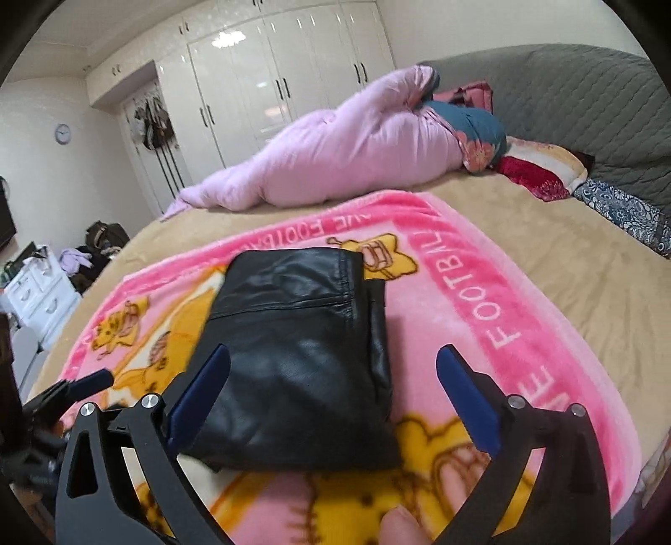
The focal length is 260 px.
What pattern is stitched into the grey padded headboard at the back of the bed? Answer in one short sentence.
It has a quilted pattern of crossing diagonal lines.
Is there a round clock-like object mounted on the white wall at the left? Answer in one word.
Yes
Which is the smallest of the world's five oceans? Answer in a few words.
The Arctic Ocean
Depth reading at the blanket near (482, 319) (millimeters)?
285 millimetres
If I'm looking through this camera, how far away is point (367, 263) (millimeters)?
445 millimetres
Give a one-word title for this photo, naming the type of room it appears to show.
Bedroom
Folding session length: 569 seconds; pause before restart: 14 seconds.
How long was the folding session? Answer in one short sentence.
The folding session was 569 seconds long.
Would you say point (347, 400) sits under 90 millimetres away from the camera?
no
